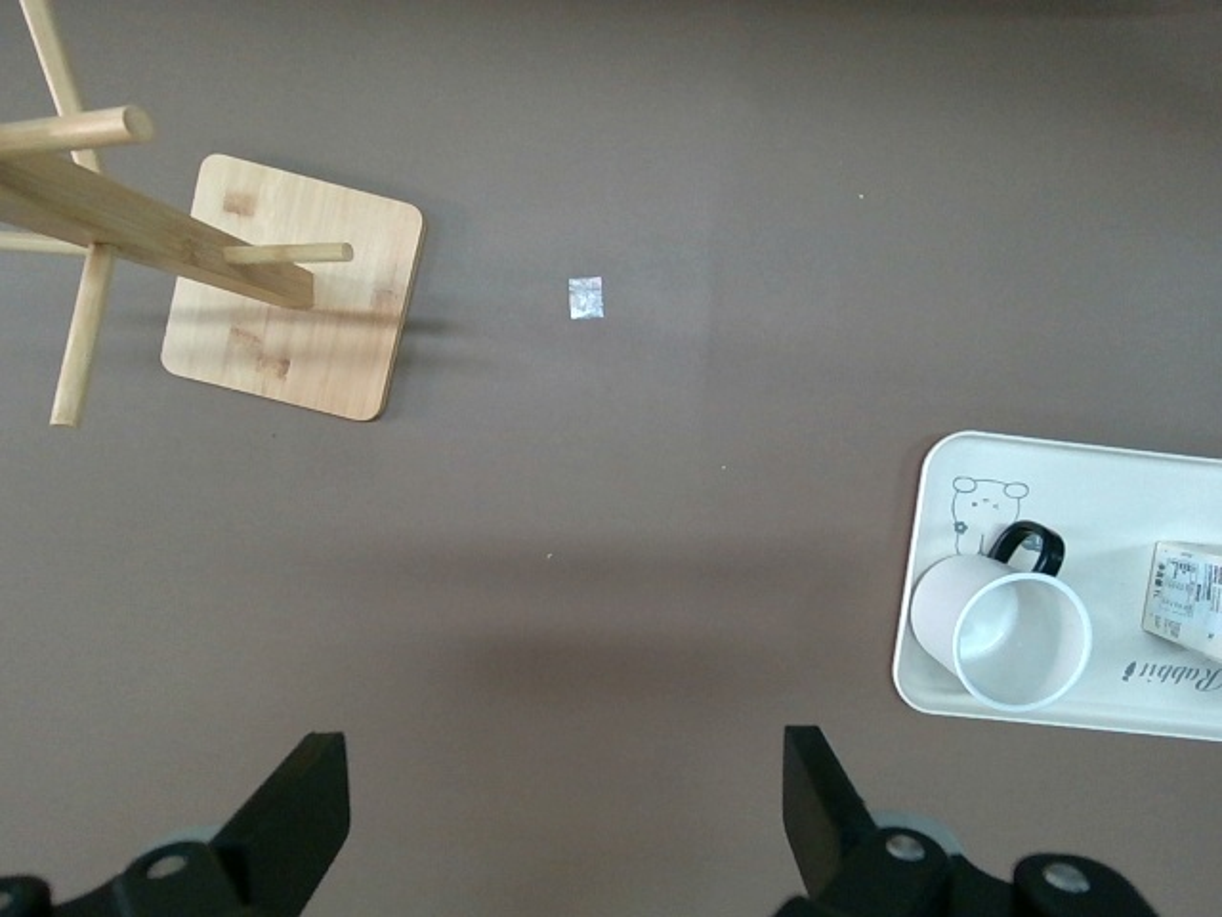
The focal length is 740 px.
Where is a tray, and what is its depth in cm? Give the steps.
Pixel: (1117, 501)
Edges: (1055, 725), (1082, 446)
Span in the image = √((1082 − 1055)² + (725 − 446)²) = 280 px
Physical span ≈ 22.2 cm
Distance from the camera = focal length × physical span ÷ span in the image = 740 × 22.2 ÷ 280 = 58.7 cm
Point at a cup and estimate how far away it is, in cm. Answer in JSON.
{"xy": [1007, 629], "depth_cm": 57.5}
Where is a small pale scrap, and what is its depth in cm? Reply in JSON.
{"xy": [583, 287], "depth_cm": 54.6}
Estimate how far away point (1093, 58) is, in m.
0.544
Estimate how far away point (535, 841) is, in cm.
57.8
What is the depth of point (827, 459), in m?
0.562
